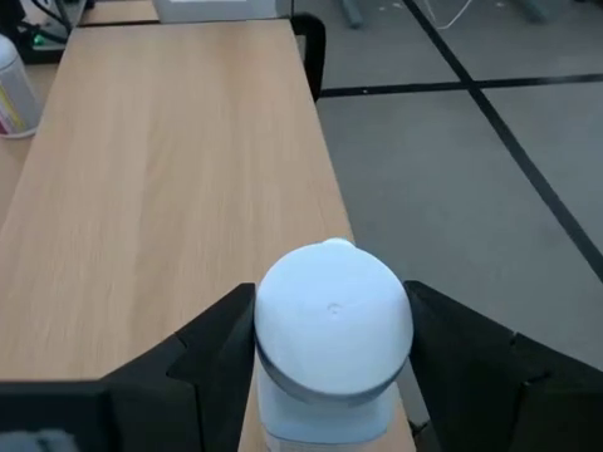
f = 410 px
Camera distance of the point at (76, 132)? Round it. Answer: It's about 27 centimeters away.
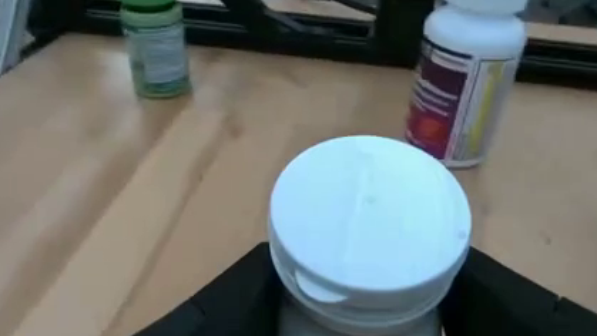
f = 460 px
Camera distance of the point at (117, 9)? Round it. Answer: It's about 54 centimeters away.
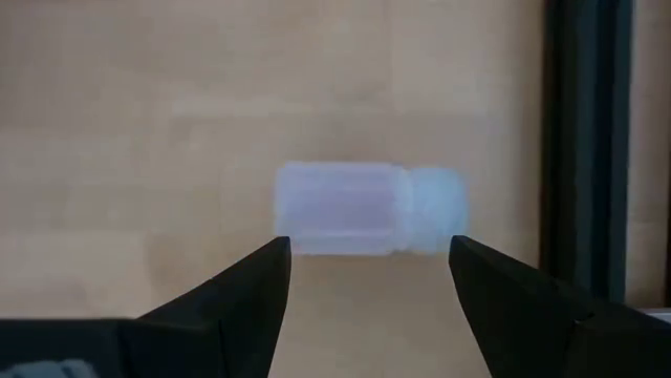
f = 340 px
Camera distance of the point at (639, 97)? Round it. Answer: It's about 14 centimeters away.
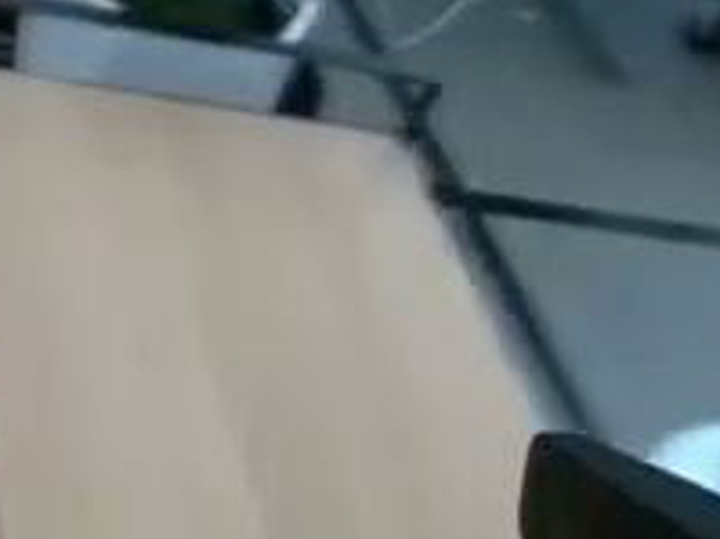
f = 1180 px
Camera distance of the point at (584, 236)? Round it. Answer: It's about 261 centimeters away.
